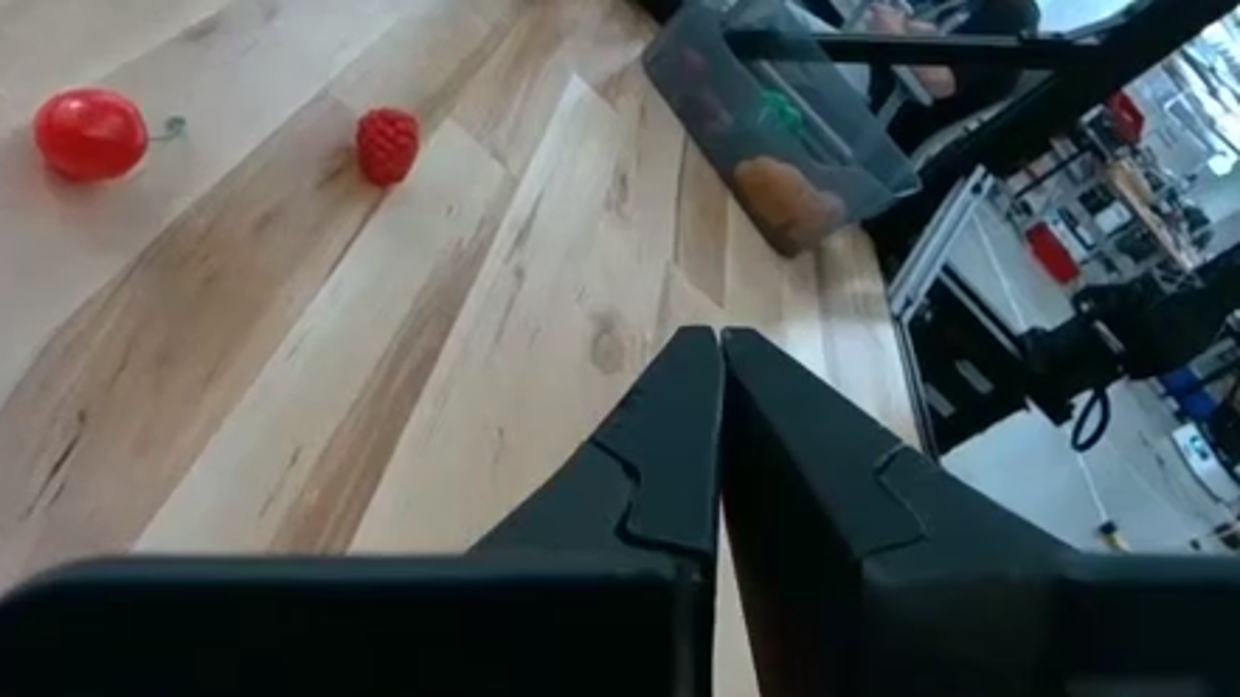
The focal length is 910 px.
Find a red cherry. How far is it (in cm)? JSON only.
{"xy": [91, 133], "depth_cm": 23.1}
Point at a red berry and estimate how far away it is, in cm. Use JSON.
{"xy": [392, 125], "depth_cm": 33.3}
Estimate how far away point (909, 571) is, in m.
0.06
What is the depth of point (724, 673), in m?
0.31
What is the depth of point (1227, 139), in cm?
446.5
